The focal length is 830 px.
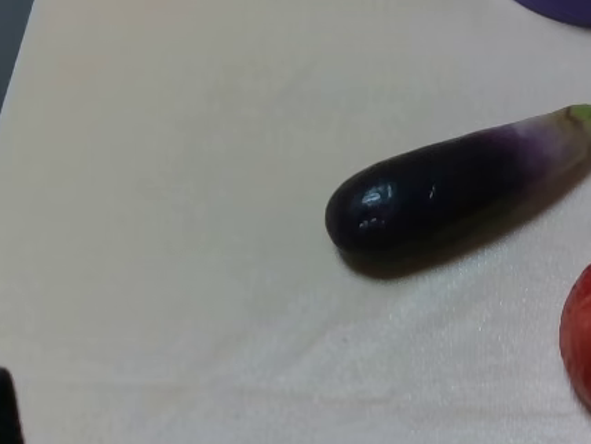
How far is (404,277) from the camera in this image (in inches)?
16.18

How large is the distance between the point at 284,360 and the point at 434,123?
0.502 ft

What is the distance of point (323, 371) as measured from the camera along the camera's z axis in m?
0.394

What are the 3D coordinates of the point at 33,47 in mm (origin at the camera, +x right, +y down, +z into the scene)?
(-153, -102, 499)

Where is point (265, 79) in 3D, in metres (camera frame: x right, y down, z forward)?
(-0.017, -0.081, 0.475)

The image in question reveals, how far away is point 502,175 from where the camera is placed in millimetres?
385

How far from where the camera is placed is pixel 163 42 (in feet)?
1.620

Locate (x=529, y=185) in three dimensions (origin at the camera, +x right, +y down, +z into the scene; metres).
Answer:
(0.111, -0.017, 0.392)

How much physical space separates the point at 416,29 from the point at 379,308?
0.173 m

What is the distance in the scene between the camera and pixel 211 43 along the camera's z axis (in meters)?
0.490

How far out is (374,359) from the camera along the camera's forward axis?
39.4 centimetres

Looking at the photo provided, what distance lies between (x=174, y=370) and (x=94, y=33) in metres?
0.216

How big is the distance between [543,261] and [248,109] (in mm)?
179

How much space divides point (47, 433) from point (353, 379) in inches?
5.59

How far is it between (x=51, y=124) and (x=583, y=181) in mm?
289

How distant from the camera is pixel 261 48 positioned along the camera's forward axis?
48.5 centimetres

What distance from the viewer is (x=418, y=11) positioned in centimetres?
48.6

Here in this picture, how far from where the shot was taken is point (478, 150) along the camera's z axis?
38.9 cm
